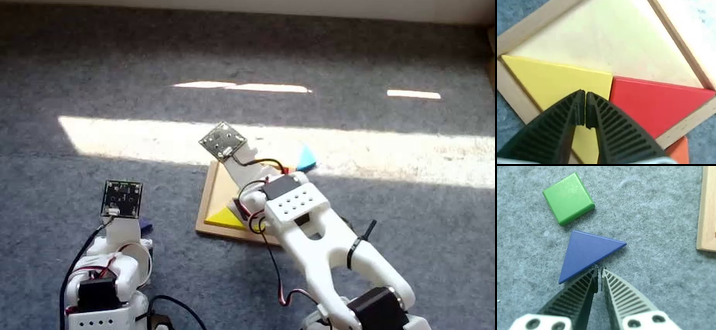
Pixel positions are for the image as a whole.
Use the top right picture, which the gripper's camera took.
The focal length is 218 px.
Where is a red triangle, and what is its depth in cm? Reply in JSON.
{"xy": [652, 101], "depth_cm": 14.0}
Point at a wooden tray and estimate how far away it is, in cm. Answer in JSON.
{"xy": [544, 13], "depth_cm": 13.2}
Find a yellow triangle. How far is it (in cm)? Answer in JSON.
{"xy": [553, 80], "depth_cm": 13.4}
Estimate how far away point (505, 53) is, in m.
0.134
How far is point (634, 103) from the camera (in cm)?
13.9
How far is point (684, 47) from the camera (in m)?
0.148
